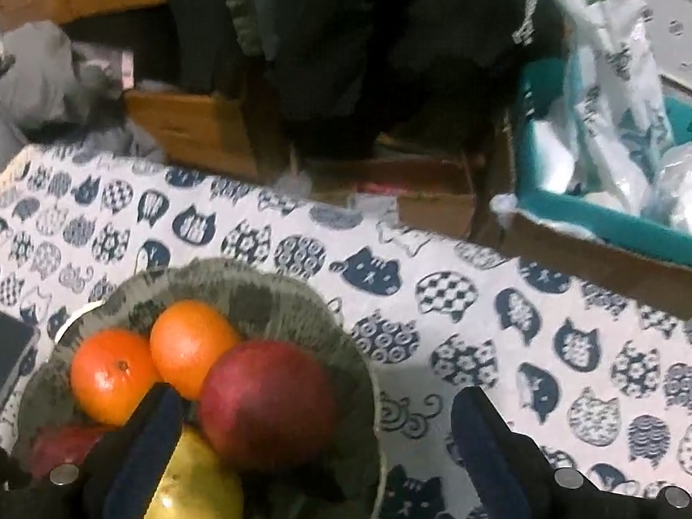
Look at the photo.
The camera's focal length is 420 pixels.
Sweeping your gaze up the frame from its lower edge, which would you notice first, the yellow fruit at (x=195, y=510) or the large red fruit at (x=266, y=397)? the yellow fruit
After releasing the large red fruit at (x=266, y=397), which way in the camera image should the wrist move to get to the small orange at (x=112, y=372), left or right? left
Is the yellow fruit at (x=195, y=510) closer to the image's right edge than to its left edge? no
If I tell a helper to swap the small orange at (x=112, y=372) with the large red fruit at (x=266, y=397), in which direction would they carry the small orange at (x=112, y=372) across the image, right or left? right
